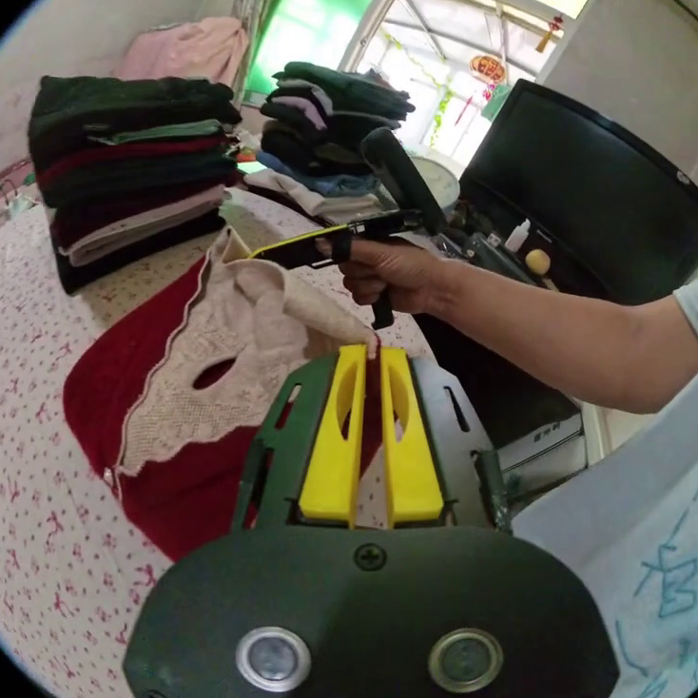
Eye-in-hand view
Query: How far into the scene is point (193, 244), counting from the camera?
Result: 520 mm
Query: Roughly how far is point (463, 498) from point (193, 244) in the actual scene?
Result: 655 mm
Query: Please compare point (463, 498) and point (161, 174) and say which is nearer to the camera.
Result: point (463, 498)
